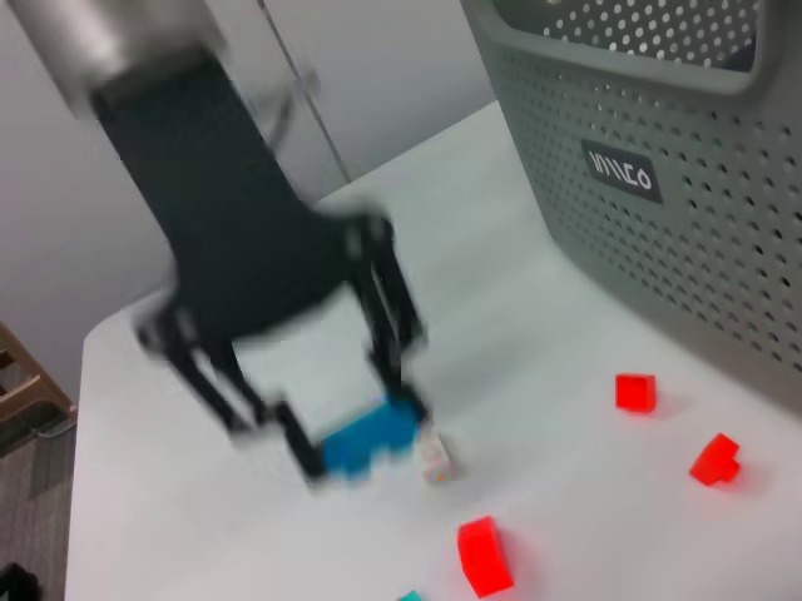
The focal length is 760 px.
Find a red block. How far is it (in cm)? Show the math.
Location: (485, 570)
Opposite edges: (462, 564), (502, 552)
Apparent size = √((502 - 462)² + (564 - 552)²) = 42 px
Actual size ≈ 1.7 cm
Distance from the camera = focal length · actual size / apparent size = 760 · 1.7 / 42 = 30.8 cm
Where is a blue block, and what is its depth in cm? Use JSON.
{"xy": [389, 428], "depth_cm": 34.4}
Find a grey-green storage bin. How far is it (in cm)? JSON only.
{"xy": [661, 155], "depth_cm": 29.2}
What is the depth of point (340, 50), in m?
0.741
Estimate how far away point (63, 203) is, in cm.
75.1
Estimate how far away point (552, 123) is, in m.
0.373
